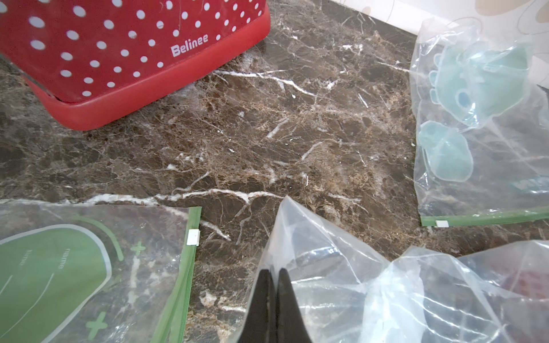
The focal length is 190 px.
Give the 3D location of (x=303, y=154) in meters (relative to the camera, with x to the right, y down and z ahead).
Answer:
(0.042, -0.021, 0.259)

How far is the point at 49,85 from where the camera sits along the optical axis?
6.00 inches

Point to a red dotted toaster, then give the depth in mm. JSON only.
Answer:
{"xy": [133, 45], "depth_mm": 164}

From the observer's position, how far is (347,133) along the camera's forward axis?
0.936 ft

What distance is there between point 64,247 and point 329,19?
0.467 metres

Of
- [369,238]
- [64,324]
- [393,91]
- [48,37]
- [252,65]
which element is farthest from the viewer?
[393,91]

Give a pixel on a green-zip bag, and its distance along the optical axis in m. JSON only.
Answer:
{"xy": [88, 267], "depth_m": 0.177}

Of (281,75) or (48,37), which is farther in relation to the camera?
(281,75)

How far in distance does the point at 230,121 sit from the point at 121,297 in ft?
0.662

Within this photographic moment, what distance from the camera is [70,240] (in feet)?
0.585

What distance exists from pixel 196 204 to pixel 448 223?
0.331 metres

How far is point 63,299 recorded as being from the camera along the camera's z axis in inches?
6.58

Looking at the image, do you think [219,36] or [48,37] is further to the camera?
[219,36]

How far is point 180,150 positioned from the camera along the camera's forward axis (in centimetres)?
22.3

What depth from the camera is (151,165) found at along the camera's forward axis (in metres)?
0.212

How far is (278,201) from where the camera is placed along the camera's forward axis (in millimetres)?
234

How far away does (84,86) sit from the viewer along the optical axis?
0.542 feet

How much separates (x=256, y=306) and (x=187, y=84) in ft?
0.834

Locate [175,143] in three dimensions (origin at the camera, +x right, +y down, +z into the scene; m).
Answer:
(-0.113, -0.030, 0.224)
